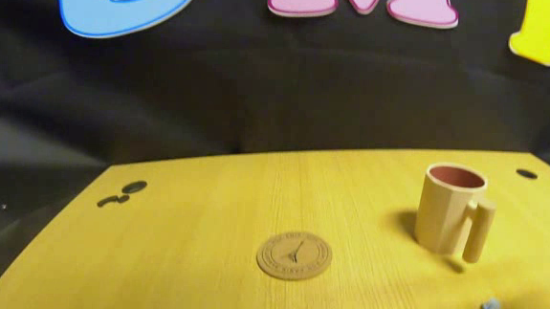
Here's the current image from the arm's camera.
Seen from the camera, the desktop at column 145, row 287 lies at a depth of 30.0 centimetres.
Seen from the camera, pixel column 265, row 20 lies at a depth of 49.5 centimetres.
Seen from the camera, pixel column 238, row 107 lies at a depth of 59.5 centimetres.
